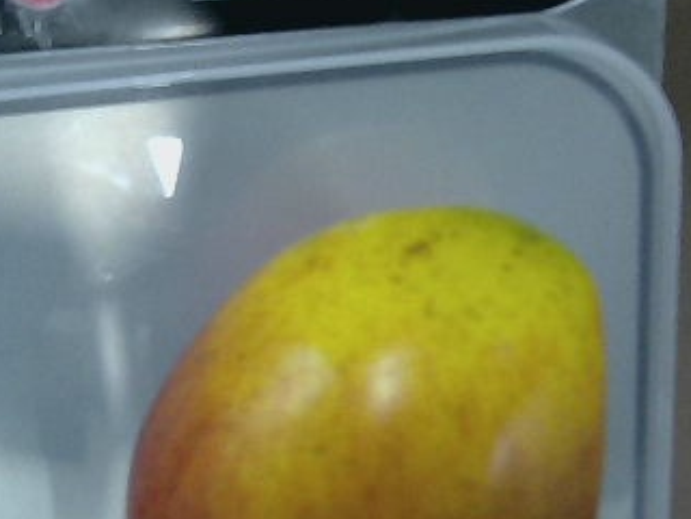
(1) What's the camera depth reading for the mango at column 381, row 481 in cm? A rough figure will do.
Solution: 12 centimeters
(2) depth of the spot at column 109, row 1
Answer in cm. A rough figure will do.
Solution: 16 centimeters
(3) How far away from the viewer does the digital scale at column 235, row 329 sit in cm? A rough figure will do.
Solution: not in the image
